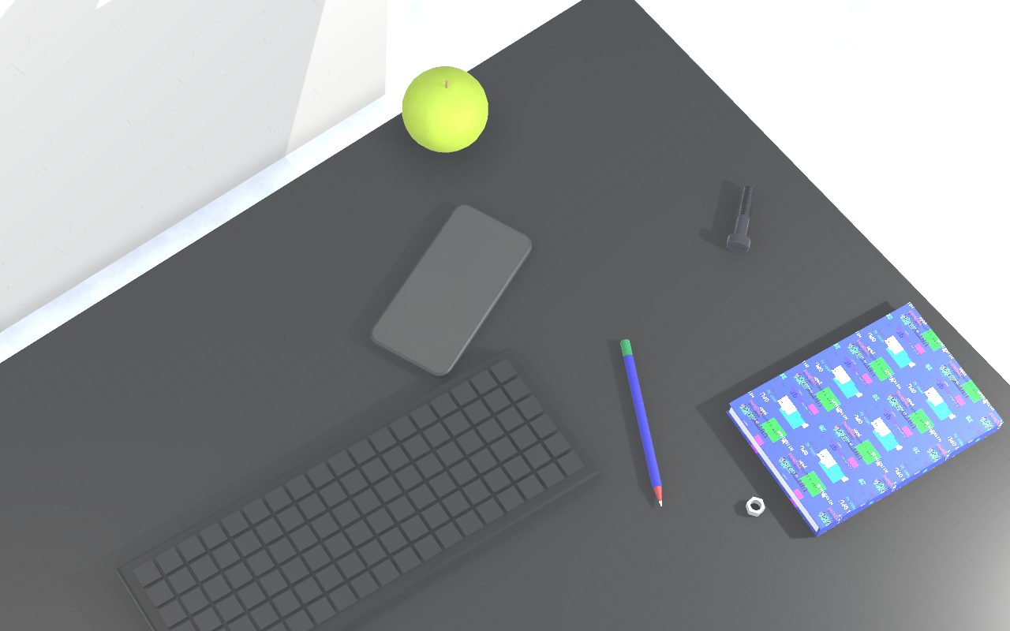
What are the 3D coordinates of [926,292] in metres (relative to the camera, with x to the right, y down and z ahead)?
(0.488, -0.027, 2.509)

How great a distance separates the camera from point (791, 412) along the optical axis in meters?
1.73

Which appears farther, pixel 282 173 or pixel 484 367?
pixel 282 173

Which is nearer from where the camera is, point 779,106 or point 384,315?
point 384,315

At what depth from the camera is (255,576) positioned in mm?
1640

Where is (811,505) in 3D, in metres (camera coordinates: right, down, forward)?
(0.240, 0.149, 1.694)

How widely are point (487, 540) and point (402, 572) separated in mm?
71

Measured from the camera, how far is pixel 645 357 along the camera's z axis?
1.76 meters

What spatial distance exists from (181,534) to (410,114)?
0.40 meters

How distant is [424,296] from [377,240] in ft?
0.23

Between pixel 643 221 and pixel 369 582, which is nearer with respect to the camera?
pixel 369 582

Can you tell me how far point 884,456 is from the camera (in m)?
1.72

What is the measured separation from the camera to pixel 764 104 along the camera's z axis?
261.7cm

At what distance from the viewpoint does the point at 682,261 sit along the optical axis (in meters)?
1.81

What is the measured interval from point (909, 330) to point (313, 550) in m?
0.52

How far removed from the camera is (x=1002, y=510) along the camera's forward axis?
172.1cm

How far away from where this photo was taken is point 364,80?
2.53m
